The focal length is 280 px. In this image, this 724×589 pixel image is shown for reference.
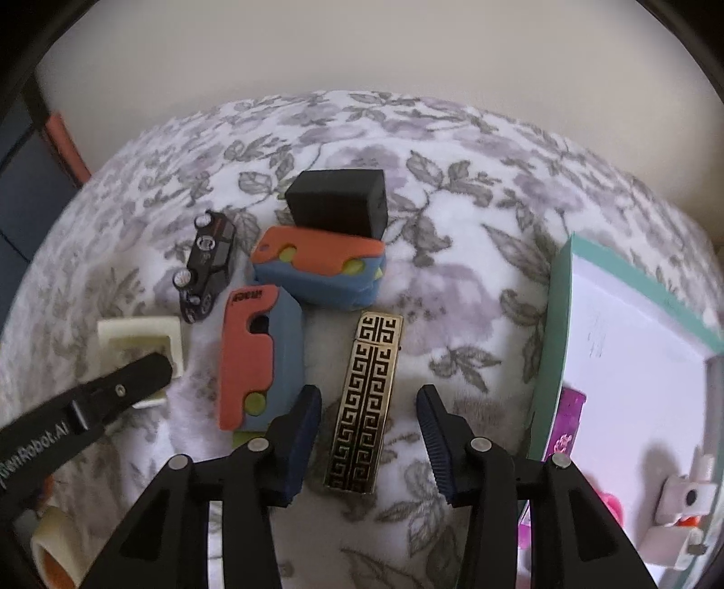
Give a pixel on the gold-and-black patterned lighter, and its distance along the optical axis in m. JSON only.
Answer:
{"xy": [369, 394], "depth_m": 0.118}

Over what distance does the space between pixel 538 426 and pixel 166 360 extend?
181 mm

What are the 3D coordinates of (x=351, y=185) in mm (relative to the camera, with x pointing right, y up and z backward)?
(-8, 68, -131)

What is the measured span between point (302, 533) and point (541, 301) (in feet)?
0.578

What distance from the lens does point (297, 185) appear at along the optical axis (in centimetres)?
14.0

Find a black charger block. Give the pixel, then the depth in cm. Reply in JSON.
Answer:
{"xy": [340, 204], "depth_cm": 13.4}

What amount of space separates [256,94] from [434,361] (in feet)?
1.648

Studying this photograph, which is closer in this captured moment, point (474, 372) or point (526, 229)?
point (474, 372)

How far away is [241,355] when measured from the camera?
116 millimetres

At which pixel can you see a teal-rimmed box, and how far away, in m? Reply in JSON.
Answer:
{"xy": [557, 317], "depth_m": 0.116}

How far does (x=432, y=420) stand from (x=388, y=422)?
31 mm

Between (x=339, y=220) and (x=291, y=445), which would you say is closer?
(x=291, y=445)

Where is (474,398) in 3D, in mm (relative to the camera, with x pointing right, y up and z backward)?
(51, -38, -121)

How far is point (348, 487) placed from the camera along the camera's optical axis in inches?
4.06

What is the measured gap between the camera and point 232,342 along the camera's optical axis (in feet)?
0.391

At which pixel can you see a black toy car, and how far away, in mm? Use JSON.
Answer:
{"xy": [208, 267], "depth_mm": 133}

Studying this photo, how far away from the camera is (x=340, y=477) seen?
0.105 m

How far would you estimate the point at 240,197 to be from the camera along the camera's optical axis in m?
0.195

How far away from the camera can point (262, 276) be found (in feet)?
0.461

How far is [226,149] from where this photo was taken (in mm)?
243

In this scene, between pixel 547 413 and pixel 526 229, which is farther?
pixel 526 229
